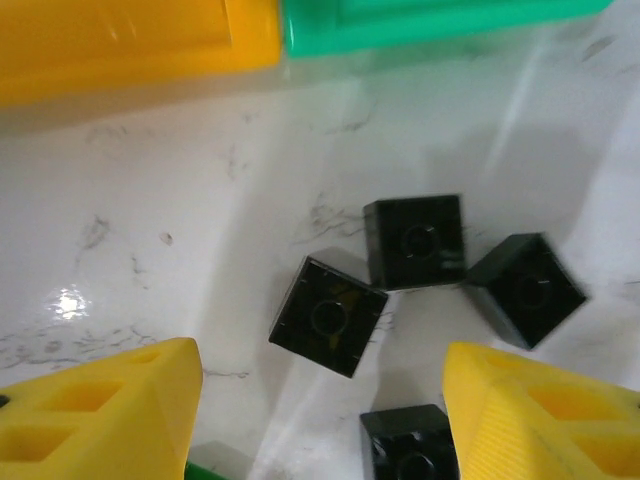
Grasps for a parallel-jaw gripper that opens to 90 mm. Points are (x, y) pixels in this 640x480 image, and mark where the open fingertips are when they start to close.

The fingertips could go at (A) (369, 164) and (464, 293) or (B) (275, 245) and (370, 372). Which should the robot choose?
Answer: B

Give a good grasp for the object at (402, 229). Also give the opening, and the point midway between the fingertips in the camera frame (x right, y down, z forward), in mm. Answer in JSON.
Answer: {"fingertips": [[323, 221], [404, 321]], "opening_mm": 51, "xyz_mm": [18, 13, 152]}

